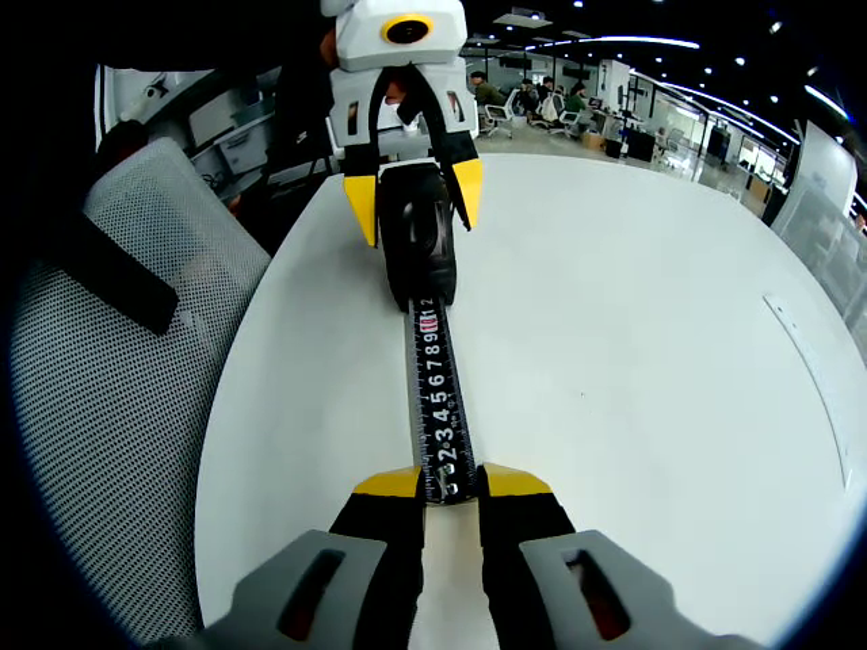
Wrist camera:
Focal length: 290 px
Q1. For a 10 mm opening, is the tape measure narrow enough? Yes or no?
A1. No

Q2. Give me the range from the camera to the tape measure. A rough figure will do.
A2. Approx. 127 mm

